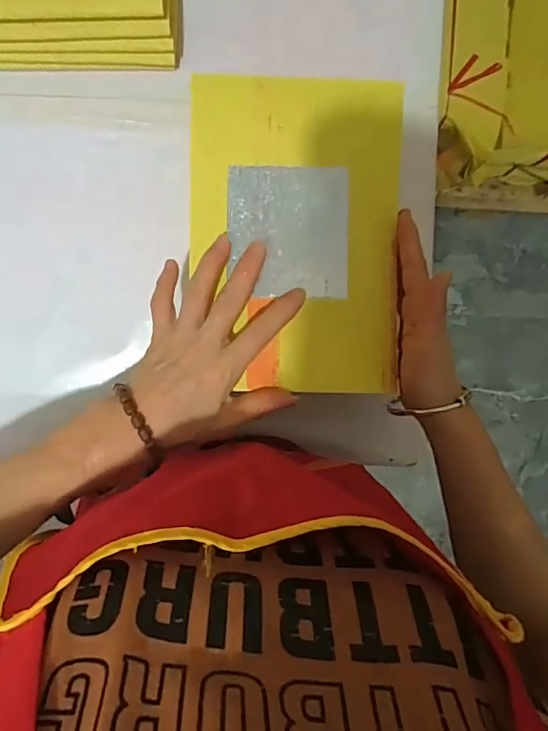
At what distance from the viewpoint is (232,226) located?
363mm

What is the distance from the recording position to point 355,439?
1.556ft

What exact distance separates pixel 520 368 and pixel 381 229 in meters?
1.248

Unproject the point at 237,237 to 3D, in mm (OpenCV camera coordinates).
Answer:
(-28, -95, 364)

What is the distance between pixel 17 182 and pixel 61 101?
8.7cm

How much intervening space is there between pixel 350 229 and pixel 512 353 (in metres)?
1.255

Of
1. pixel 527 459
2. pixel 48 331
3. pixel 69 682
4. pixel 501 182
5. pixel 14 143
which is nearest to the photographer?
pixel 69 682

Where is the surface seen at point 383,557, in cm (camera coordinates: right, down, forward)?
(4.9, 8.7, 23.0)

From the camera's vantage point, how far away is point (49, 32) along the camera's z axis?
37.6 cm

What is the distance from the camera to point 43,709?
156 millimetres

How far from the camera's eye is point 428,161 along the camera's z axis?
17.80 inches

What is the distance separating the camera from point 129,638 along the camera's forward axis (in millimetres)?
176

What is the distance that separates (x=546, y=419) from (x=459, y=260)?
514mm

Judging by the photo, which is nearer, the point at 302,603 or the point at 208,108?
the point at 302,603

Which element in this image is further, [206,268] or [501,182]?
[501,182]

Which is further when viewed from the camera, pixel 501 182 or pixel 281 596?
pixel 501 182

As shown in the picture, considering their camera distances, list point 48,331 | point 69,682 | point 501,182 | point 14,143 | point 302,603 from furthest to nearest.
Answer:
1. point 501,182
2. point 48,331
3. point 14,143
4. point 302,603
5. point 69,682

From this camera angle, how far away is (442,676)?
0.182 metres

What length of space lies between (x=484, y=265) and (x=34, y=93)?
128.0cm

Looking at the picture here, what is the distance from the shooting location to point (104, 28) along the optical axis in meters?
0.379

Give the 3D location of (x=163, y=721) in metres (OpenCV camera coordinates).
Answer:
(-0.036, 0.113, 0.157)

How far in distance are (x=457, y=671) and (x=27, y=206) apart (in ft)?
1.606

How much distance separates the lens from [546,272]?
1453mm
